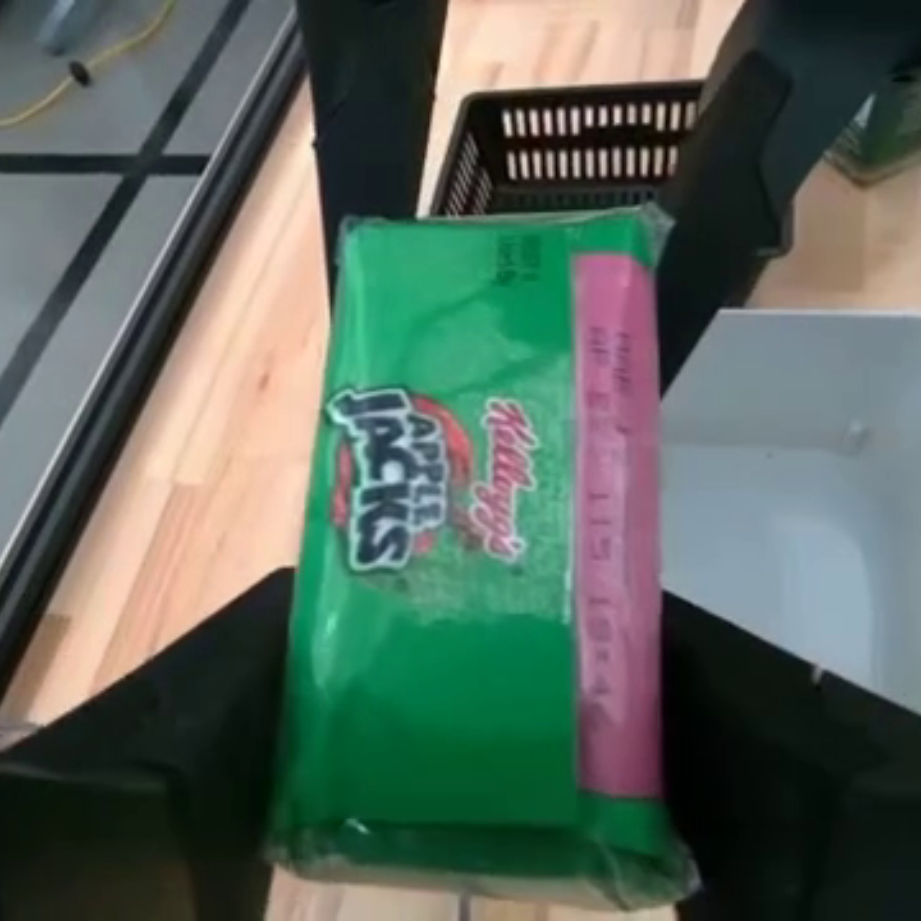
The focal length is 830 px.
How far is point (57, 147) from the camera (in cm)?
212.2
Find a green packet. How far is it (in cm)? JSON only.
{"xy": [469, 740], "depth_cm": 7.3}
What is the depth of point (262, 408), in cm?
42.5
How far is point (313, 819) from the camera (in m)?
0.074
